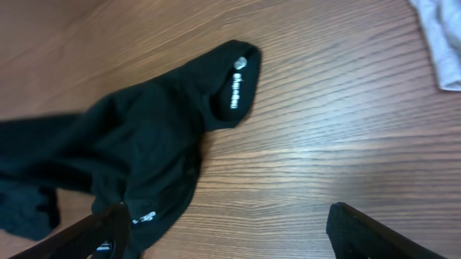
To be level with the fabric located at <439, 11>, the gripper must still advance 17.9 cm.
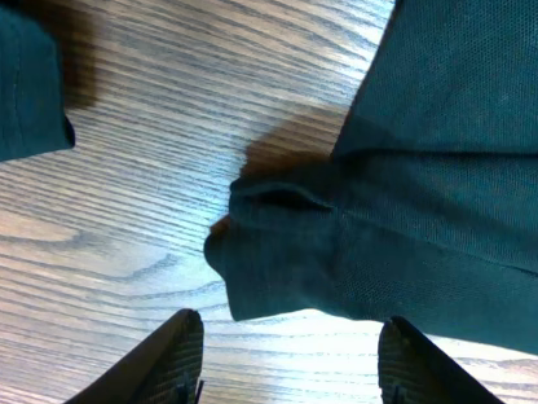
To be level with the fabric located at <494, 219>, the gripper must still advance 5.8 cm.
